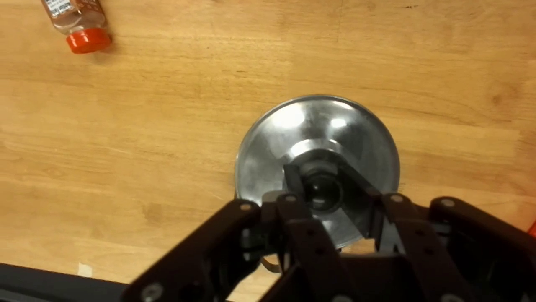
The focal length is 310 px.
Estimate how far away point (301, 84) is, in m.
0.36
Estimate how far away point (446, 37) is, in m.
0.33
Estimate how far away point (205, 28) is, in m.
0.36
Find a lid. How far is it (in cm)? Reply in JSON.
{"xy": [88, 40], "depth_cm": 34.6}
